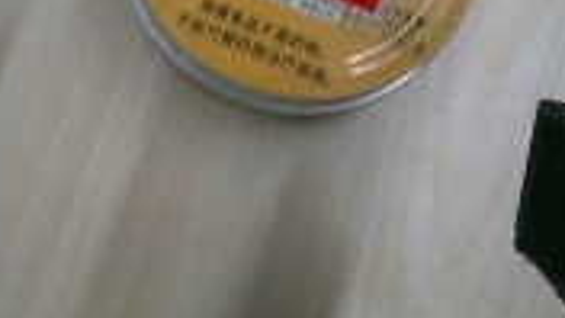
camera-nearest of the spot at (396, 97) and the spot at (386, 85)	the spot at (386, 85)
the spot at (319, 178) z-depth	15.3 cm
the spot at (229, 223) depth estimate	14.9 cm
the spot at (351, 216) distance from lens	15.3 cm
